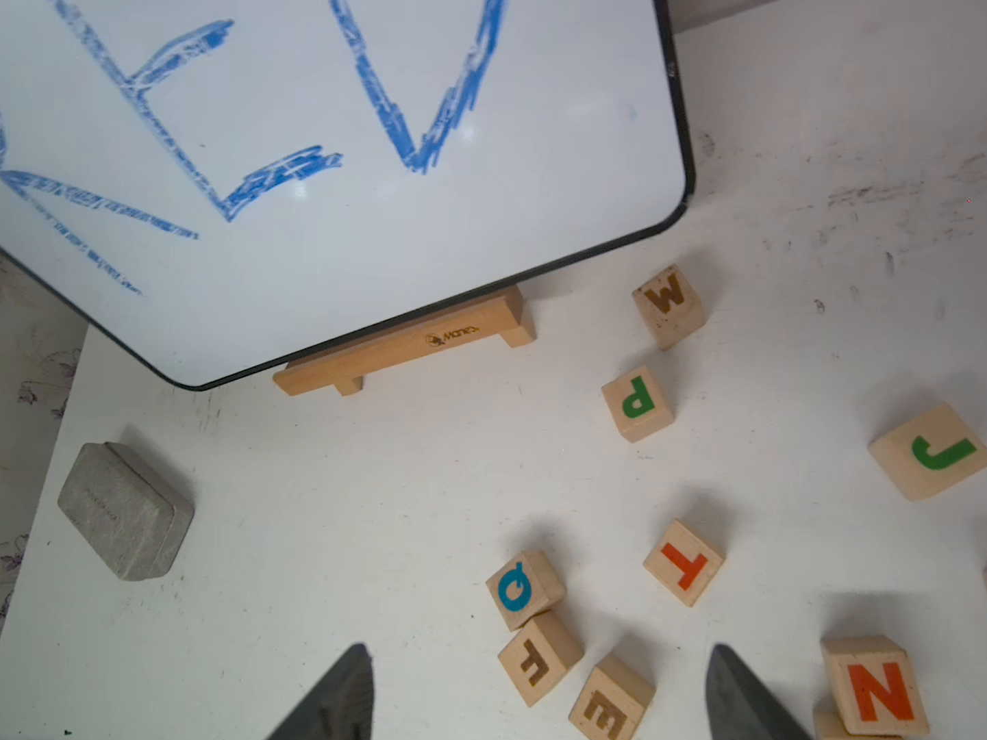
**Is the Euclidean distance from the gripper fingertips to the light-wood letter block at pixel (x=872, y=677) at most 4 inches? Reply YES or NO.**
NO

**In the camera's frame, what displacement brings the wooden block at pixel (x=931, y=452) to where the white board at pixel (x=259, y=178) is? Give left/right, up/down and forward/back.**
12.6 inches left, then 5.2 inches up, then 1.7 inches forward

